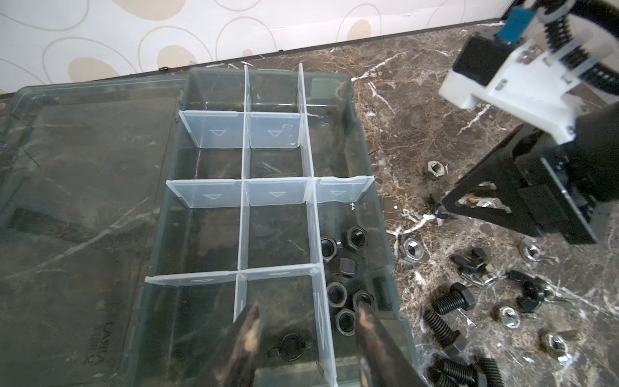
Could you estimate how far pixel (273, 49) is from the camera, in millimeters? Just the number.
390
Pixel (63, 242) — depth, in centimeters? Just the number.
20.7
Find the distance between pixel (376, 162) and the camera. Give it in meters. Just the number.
0.290
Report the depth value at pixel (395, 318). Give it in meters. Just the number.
0.173
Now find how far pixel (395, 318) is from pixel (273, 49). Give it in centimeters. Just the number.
41.9
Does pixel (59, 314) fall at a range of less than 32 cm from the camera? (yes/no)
yes
